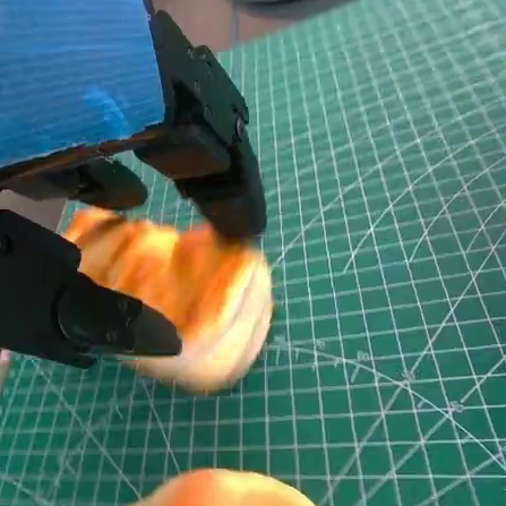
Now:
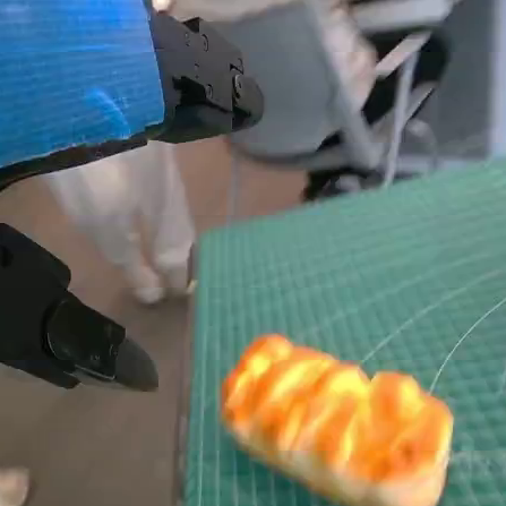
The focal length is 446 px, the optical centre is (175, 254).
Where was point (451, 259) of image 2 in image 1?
[410, 90]
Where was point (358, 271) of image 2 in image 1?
[295, 113]
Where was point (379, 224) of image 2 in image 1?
[340, 53]
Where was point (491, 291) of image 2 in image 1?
[446, 127]
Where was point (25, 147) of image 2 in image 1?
on the gripper
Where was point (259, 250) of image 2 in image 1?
hidden
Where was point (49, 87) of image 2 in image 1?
on the gripper
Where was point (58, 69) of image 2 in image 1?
on the gripper
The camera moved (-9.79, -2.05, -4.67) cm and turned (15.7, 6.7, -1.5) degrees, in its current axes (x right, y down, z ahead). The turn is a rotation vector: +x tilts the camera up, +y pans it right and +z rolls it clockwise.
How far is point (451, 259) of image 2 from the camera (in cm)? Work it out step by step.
Same point in image 1: (410, 90)
Lens distortion: small
Without the rotation = (410, 90) rotated by (-15.7, -6.7, 1.5) degrees = (338, 229)
Parallax in x = 338 - 451 = -113 px
Pixels from centre = 338 - 175 = 163 px
Depth = (focal length * move right - pixels from centre * move ahead) / parallax = (446 * (-9.79) - 163 * (-4.67)) / (-113) = (-4366.34 - (-761.21)) / (-113) = -3605.13 / (-113) = 31.9 cm
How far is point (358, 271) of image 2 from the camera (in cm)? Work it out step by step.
Same point in image 1: (295, 113)
Lens distortion: small
Without the rotation = (295, 113) rotated by (-15.7, -6.7, 1.5) degrees = (238, 244)
Parallax in x = 238 - 358 = -120 px
Pixels from centre = 238 - 175 = 63 px
Depth = (focal length * move right - pixels from centre * move ahead) / parallax = (446 * (-9.79) - 63 * (-4.67)) / (-120) = (-4366.34 - (-294.21)) / (-120) = -4072.13 / (-120) = 33.9 cm
